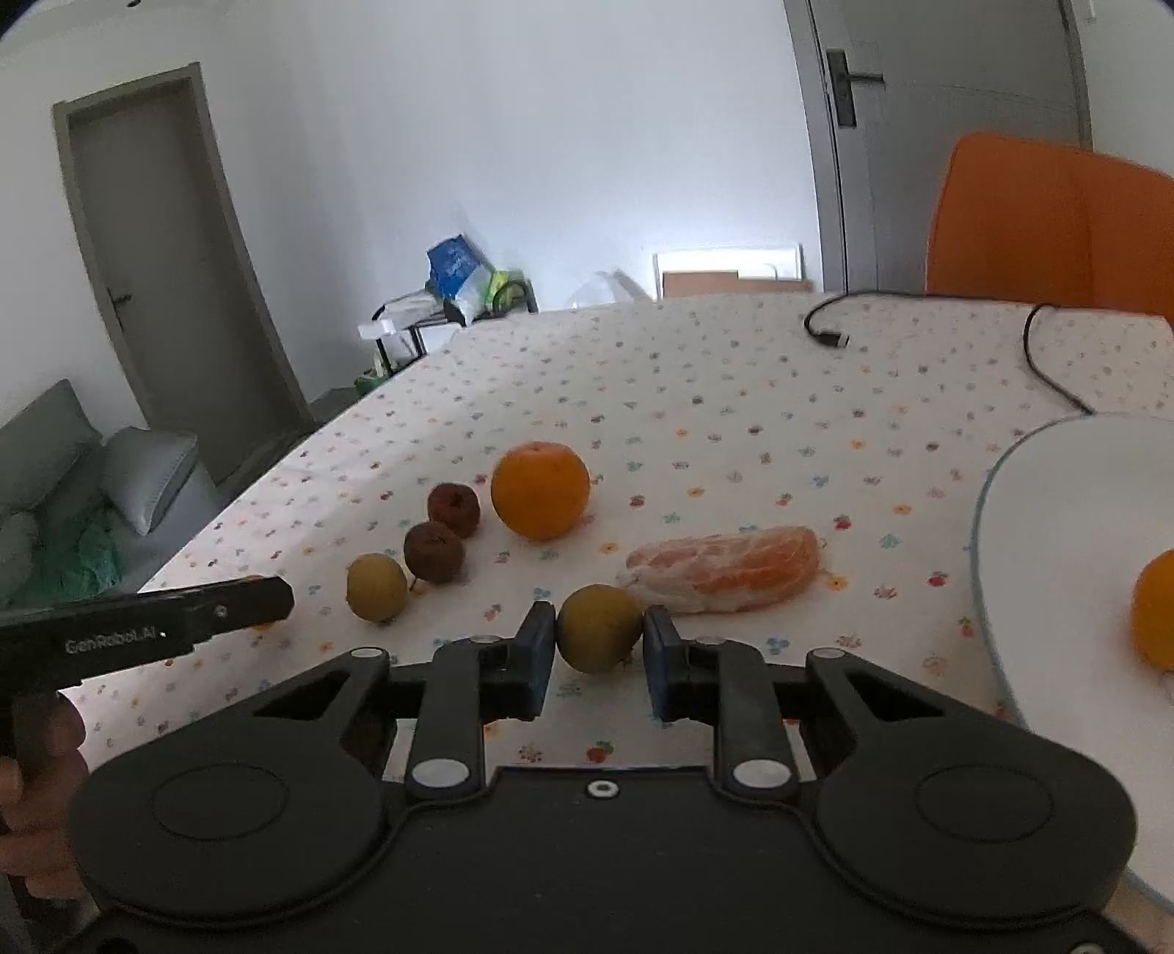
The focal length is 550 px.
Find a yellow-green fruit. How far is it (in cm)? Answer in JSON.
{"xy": [599, 628], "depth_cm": 13.3}
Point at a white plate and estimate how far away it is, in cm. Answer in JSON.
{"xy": [1065, 514], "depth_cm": 14.4}
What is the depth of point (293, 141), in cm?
172.5
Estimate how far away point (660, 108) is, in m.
1.316
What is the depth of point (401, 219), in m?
1.830
